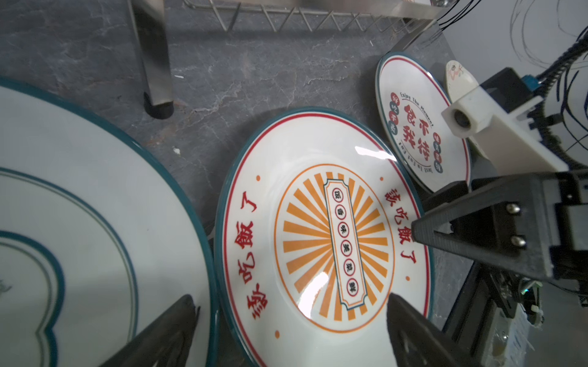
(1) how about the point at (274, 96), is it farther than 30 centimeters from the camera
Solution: Nope
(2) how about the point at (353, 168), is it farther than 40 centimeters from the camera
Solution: Nope
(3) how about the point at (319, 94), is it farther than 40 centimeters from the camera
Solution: Nope
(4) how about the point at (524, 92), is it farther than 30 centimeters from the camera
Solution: Nope
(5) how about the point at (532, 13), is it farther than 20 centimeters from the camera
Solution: Yep
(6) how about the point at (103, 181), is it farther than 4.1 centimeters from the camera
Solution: Yep
